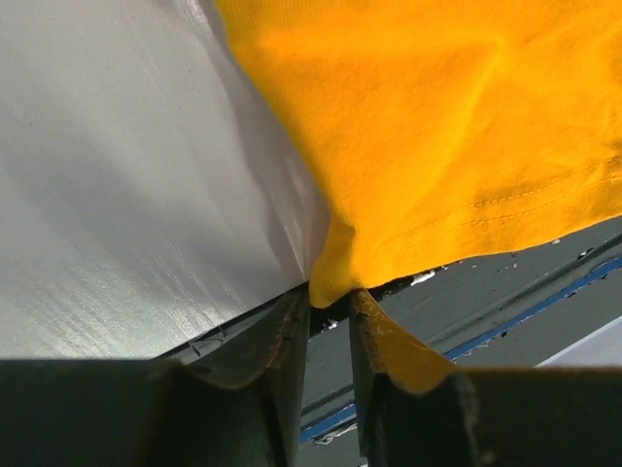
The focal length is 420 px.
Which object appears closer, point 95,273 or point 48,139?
point 48,139

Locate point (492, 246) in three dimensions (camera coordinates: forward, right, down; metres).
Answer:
(0.148, 0.065, 0.005)

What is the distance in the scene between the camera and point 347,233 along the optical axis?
0.127 meters

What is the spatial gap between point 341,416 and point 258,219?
0.403 ft

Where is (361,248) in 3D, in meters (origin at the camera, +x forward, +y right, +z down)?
(0.130, 0.015, 0.004)

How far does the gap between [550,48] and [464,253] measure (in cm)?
7.0

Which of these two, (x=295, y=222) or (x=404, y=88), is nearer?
(x=404, y=88)

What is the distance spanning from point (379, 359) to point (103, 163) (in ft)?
0.245

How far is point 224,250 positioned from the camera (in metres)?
0.123

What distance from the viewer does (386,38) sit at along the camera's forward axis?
99 millimetres

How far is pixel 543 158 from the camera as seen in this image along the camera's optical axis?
13.9cm

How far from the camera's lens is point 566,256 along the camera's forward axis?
193mm

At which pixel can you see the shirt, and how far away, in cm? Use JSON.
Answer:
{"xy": [462, 117], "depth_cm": 11.6}

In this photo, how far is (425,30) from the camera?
0.330 ft

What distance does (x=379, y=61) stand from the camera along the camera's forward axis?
10.1 centimetres

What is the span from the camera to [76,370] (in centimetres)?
3.5

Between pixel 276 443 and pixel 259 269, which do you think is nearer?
pixel 276 443

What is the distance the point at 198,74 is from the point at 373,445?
0.084 metres
